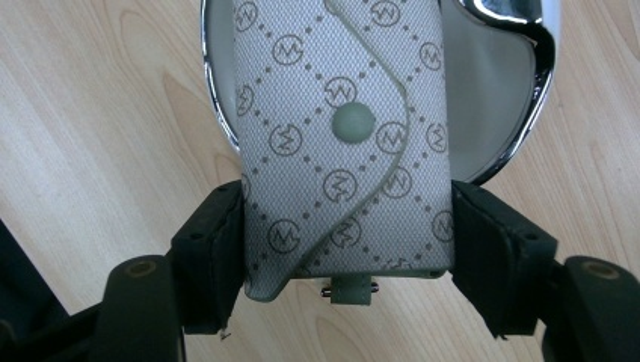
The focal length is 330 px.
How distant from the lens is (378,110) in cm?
8.2

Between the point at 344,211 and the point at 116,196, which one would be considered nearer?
the point at 344,211

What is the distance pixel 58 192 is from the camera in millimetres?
197

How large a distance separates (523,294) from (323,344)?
180 mm

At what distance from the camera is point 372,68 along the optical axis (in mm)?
82

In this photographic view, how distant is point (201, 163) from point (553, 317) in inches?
7.35

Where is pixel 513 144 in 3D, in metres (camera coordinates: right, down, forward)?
(0.066, -0.012, 0.110)

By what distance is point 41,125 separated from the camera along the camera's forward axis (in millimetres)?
193

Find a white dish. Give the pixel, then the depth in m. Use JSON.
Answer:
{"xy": [530, 46], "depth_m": 0.100}

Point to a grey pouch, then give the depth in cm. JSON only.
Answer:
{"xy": [340, 136], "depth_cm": 8.2}

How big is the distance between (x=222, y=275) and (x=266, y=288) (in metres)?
0.015

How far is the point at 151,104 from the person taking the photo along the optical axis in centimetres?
19.7

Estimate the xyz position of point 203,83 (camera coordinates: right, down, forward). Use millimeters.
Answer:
(-71, -59, 199)

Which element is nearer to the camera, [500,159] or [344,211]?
[344,211]

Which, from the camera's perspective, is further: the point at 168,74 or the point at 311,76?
the point at 168,74

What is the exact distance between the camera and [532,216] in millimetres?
226

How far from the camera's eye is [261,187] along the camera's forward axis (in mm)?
84

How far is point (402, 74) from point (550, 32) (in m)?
0.050

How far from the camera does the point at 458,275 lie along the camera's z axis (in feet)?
0.285
